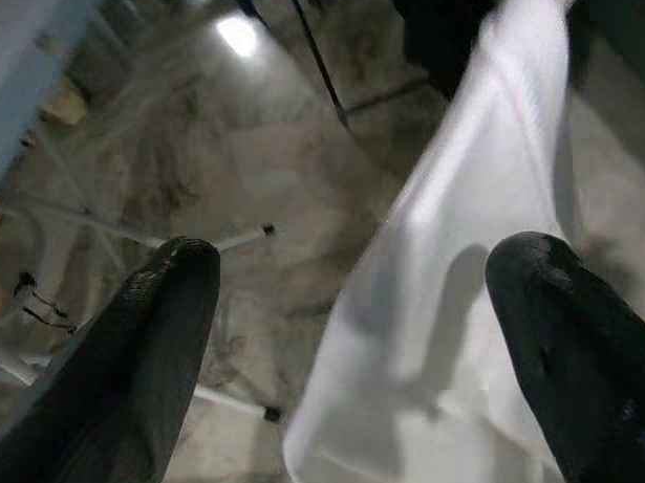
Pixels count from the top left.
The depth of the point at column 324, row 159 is 119.3 cm.
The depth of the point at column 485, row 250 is 12.1 cm.
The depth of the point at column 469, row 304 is 12.5 cm.
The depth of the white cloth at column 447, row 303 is 12.3 cm.
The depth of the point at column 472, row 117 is 11.6 cm.
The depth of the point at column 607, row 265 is 81.5 cm.
